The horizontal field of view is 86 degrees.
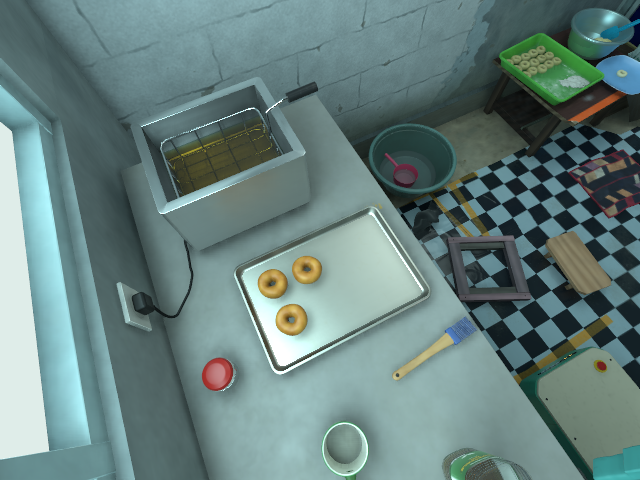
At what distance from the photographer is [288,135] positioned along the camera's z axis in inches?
29.07

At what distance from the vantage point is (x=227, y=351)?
74.3 cm

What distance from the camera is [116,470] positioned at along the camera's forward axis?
45.0cm

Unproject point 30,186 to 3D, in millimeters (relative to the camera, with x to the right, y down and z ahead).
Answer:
(-517, -95, 609)

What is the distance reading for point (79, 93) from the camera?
0.934 m

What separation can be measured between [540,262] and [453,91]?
1.068m

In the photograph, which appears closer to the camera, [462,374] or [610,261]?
[462,374]

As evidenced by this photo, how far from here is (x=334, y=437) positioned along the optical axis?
65.8 centimetres

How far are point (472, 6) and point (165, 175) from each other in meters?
1.557

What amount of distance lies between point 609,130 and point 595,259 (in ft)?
3.260

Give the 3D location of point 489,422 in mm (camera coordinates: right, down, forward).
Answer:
(329, 355, 663)

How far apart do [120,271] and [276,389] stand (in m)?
0.395

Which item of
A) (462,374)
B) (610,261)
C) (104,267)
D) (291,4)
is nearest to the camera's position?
(104,267)

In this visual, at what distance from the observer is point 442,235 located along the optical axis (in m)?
1.836

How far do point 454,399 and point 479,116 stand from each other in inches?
79.31

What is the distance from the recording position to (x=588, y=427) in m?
1.241

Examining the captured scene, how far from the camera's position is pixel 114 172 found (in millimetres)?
920

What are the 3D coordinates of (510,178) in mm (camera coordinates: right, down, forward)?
(1101, -356, 1973)

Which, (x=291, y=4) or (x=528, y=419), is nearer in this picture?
(x=528, y=419)

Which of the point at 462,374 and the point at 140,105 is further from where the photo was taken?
the point at 140,105

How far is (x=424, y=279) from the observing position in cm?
77.4

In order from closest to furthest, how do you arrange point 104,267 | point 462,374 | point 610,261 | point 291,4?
point 104,267 → point 462,374 → point 291,4 → point 610,261

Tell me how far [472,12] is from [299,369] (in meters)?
1.720
